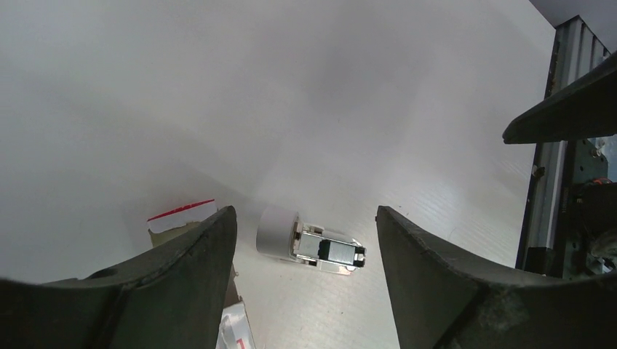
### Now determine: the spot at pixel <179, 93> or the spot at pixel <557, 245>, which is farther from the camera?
The spot at pixel <557, 245>.

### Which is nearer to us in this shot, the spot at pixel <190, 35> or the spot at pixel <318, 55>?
The spot at pixel <190, 35>.

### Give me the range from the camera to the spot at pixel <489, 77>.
About 34.7cm.

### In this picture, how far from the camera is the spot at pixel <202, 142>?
About 19.8cm.

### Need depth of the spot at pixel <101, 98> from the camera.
About 17.9cm.

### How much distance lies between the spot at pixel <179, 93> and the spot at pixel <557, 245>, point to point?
About 38.9cm.

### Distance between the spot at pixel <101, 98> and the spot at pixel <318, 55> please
About 15.4cm.

